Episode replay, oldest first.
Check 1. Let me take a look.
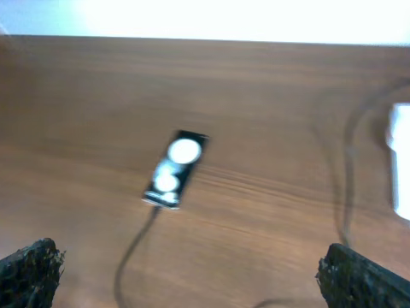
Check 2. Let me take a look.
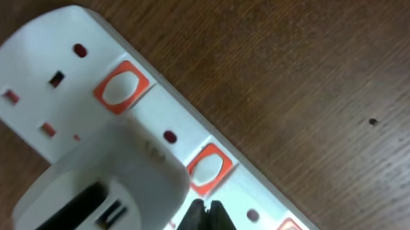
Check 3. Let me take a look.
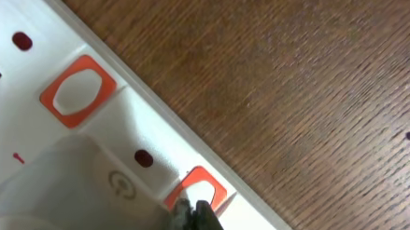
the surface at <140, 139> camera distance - 106 mm.
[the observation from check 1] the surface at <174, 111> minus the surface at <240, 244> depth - 178 mm.
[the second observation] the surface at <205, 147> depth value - 124 mm.
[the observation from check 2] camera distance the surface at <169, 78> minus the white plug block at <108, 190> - 53 mm.
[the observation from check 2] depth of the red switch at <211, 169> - 123 mm.
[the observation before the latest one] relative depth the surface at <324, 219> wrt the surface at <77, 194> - 57 mm.
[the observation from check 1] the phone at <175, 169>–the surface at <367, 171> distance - 334 mm.
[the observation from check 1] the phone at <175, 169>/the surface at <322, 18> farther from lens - The surface at <322, 18>.
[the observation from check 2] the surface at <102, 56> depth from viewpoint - 120 mm.
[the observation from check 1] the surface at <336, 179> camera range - 476 mm.
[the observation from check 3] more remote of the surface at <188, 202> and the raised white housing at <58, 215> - The surface at <188, 202>.
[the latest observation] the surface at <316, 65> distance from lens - 121 mm.
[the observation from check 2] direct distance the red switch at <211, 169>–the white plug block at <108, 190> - 49 mm.
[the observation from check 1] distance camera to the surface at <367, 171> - 476 mm.
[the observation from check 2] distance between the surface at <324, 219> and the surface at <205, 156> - 84 mm.
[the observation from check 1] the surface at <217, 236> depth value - 453 mm.
